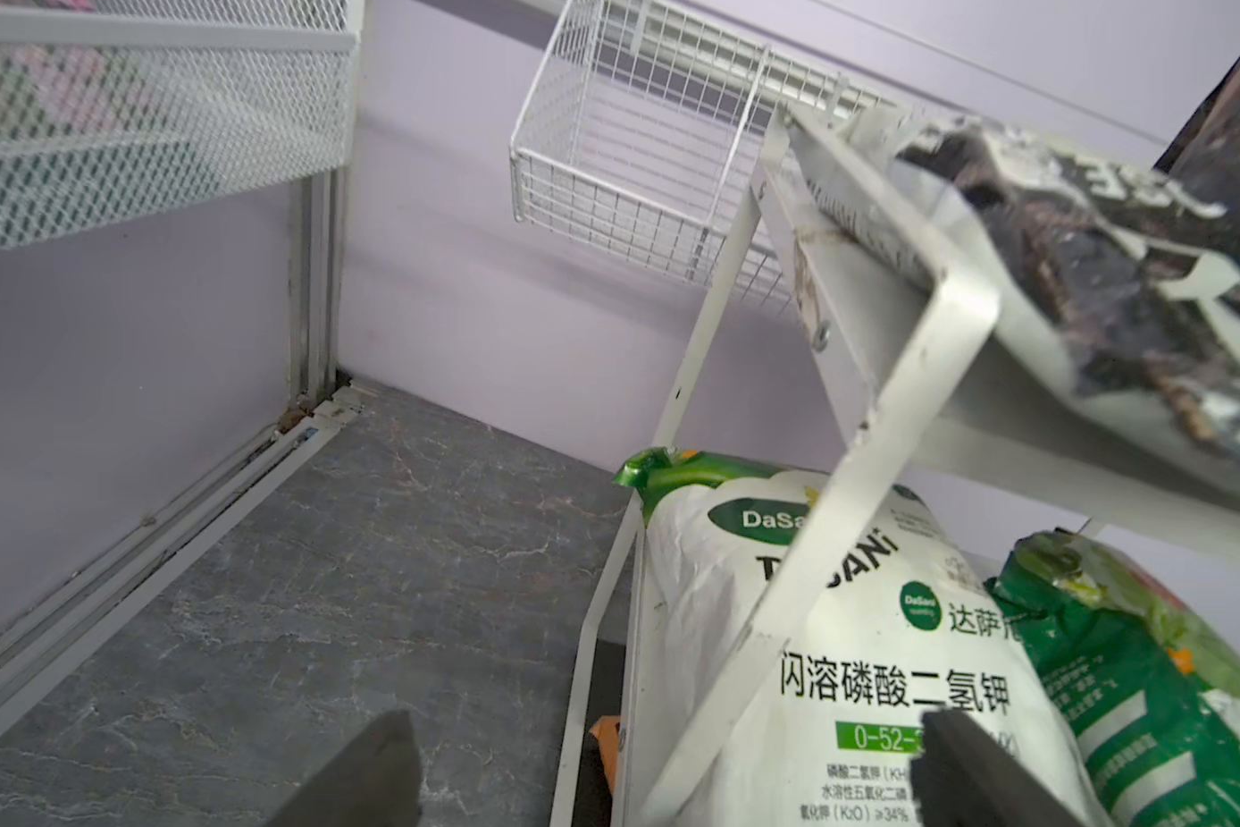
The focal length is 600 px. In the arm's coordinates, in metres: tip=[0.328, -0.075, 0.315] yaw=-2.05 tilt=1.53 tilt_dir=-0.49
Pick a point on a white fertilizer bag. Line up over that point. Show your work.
White fertilizer bag: at (863, 687)
Going straight down, the gripper lands: below the image
Gap right in the image ≈ 0.104 m
Gap up in the image ≈ 0.087 m
Image right, in the arm's axes = (cos(yaw), sin(yaw)) = (cos(-2.05), sin(-2.05)) = (-0.461, -0.887)
Image up, in the arm's axes = (-sin(yaw), cos(yaw)) = (0.887, -0.461)
Move = gap right × image right + gap up × image up = 0.104 × (-0.461, -0.887) + 0.087 × (0.887, -0.461) = (0.029, -0.132) m
New position = tip + move = (0.328, -0.075) + (0.029, -0.132) = (0.357, -0.207) m
Distance to move = √(0.029² + (-0.132)²) = 0.135 m
Already lined up (within 0.02 m)? 0.135 ≥ 0.02, so no
